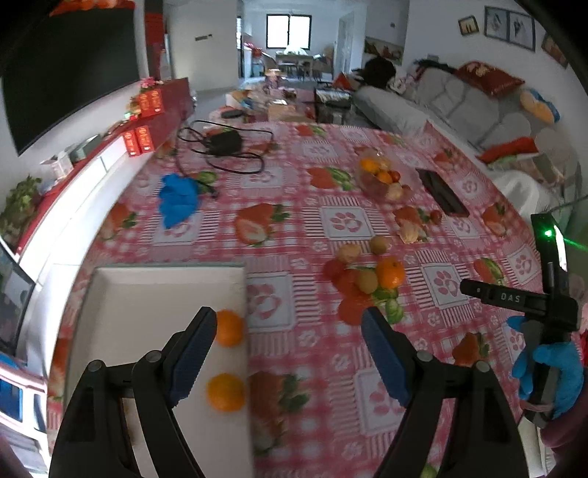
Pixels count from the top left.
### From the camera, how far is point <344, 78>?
Point <344, 78> sits about 1.931 m away.

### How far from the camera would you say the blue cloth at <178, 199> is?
Somewhere near 0.331 m.

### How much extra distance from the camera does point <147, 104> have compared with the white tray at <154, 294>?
1.384 m farther.

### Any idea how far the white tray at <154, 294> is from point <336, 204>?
approx 0.291 m

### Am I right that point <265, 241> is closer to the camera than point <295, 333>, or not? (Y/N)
N

